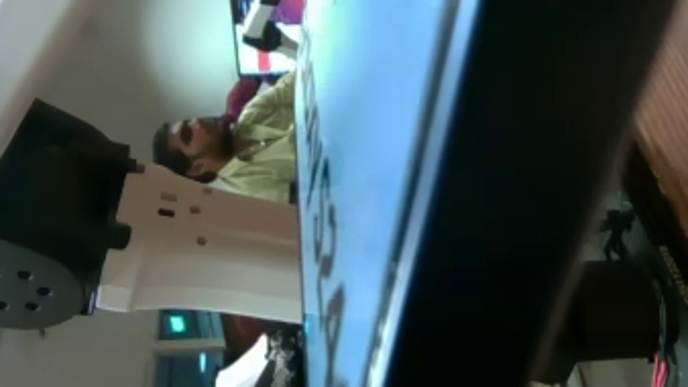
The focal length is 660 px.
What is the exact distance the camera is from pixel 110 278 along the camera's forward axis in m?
0.305

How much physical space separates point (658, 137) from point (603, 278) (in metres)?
0.118

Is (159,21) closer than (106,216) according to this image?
No

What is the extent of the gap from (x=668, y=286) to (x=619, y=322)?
44 mm

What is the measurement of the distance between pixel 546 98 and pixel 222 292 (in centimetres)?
30.9

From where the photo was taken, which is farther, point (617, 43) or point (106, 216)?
point (106, 216)

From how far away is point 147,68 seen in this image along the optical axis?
12.549ft

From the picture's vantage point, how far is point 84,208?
12.14 inches

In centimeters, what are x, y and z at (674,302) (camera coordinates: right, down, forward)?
(20.2, 6.6, 40.5)

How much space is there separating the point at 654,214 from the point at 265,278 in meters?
0.277

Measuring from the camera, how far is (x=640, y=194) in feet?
1.510

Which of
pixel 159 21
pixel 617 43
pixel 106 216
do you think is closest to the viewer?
pixel 617 43

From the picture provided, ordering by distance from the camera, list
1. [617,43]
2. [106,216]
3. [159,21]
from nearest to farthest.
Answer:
[617,43]
[106,216]
[159,21]

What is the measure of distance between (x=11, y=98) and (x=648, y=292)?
366 millimetres

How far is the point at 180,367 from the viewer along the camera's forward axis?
14.565 ft

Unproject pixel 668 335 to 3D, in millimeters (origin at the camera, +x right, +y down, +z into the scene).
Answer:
(196, 85, 402)

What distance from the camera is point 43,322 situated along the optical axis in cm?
30.6

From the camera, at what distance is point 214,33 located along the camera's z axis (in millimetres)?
3726

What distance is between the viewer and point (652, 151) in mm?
470

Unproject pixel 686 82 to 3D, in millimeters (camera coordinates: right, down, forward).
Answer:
(223, -72, 422)

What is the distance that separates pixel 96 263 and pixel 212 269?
0.175 feet

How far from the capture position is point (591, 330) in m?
0.389
